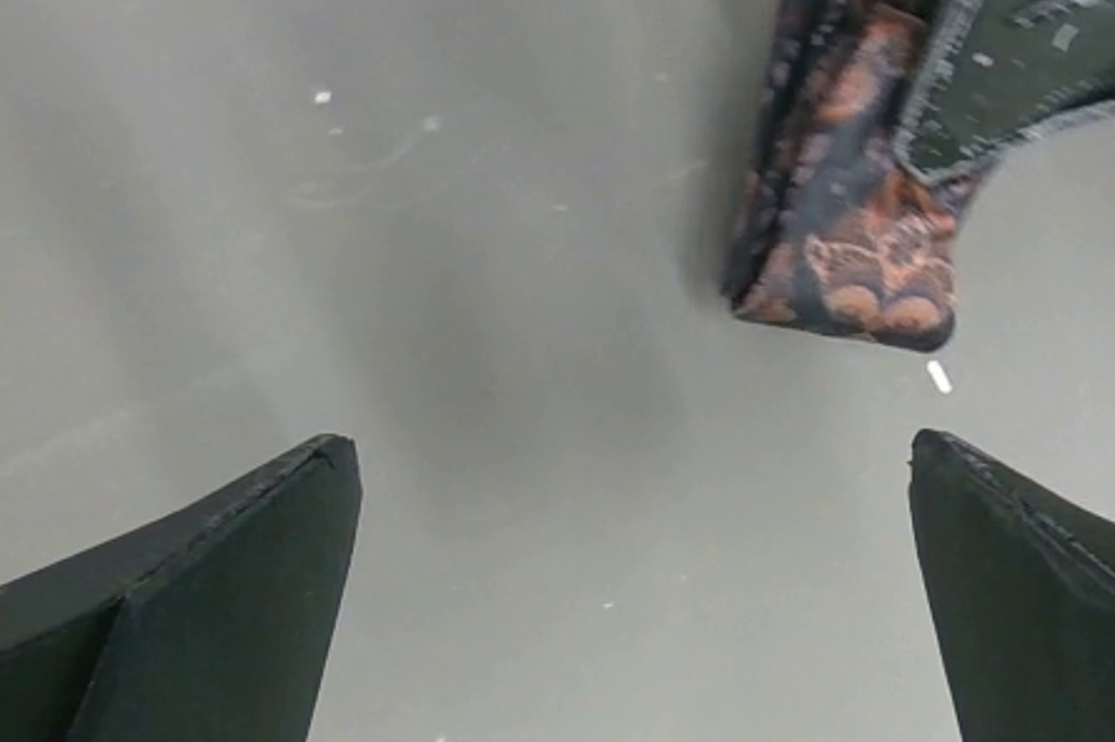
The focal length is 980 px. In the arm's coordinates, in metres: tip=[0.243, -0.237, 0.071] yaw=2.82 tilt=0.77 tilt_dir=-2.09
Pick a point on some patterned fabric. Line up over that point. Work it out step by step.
Patterned fabric: pixel (843, 241)
Going straight down, the gripper lands at: (582, 389)
Error right in the image ≈ 0.049 m
Error up in the image ≈ 0.031 m
Image right, in the arm's axes = (cos(yaw), sin(yaw)) = (cos(2.82), sin(2.82)) = (-0.949, 0.316)
Image up, in the arm's axes = (-sin(yaw), cos(yaw)) = (-0.316, -0.949)
Move = error right × image right + error up × image up = 0.049 × (-0.949, 0.316) + 0.031 × (-0.316, -0.949) = (-0.056, -0.014) m
New position = tip + move = (0.243, -0.237) + (-0.056, -0.014) = (0.187, -0.251) m
Distance to move = √((-0.056)² + (-0.014)²) = 0.058 m
Lined up already (within 0.02 m)? 0.058 ≥ 0.02, so no
